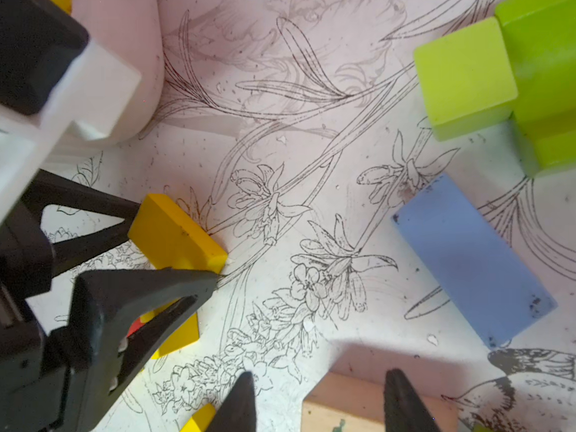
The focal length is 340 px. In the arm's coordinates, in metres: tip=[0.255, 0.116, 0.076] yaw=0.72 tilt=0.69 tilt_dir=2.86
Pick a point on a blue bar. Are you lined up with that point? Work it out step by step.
Blue bar: at (471, 258)
Going straight down, the gripper lands at: (381, 330)
Error right in the picture ≈ 0.040 m
Error up in the picture ≈ 0.032 m
Picture right, in the arm's axes = (cos(yaw), sin(yaw)) = (cos(0.72), sin(0.72)) = (0.752, 0.659)
Picture up, in the arm's axes = (-sin(yaw), cos(yaw)) = (-0.659, 0.752)
Move = error right · picture right + error up · picture up = 0.040 · (0.752, 0.659) + 0.032 · (-0.659, 0.752) = (0.009, 0.050) m
New position = tip + move = (0.255, 0.116) + (0.009, 0.050) = (0.264, 0.166) m
Distance to move = √(0.009² + 0.050²) = 0.051 m
Lined up (within 0.02 m)? 0.051 ≥ 0.02, so no
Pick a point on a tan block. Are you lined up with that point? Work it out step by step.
Tan block: at (340, 430)
Going straight down, the gripper lands at: (381, 330)
Error right in the picture ≈ -0.009 m
Error up in the picture ≈ -0.030 m
Picture right, in the arm's axes = (cos(yaw), sin(yaw)) = (cos(0.72), sin(0.72)) = (0.752, 0.659)
Picture up, in the arm's axes = (-sin(yaw), cos(yaw)) = (-0.659, 0.752)
Move = error right · picture right + error up · picture up = -0.009 · (0.752, 0.659) + (-0.030) · (-0.659, 0.752) = (0.013, -0.028) m
New position = tip + move = (0.255, 0.116) + (0.013, -0.028) = (0.268, 0.088) m
Distance to move = √(0.013² + (-0.028)²) = 0.031 m
Lined up (within 0.02 m)? 0.031 ≥ 0.02, so no
